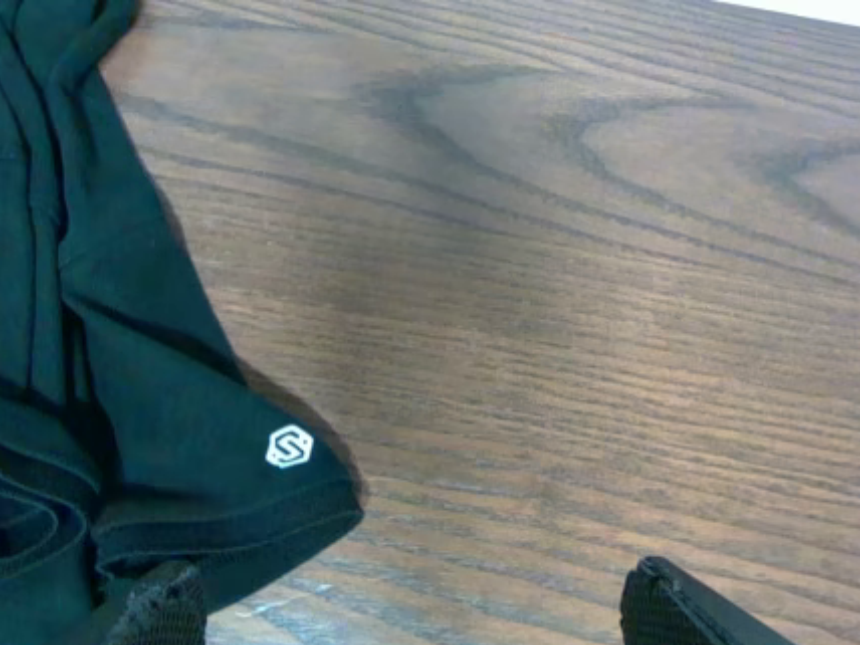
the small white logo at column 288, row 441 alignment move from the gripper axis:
5.1 cm to the left / 7.1 cm down
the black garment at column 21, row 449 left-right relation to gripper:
Left
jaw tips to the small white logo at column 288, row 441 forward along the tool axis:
15.1 cm
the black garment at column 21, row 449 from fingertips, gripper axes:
14.0 cm to the left / 5.7 cm down / 12.2 cm forward
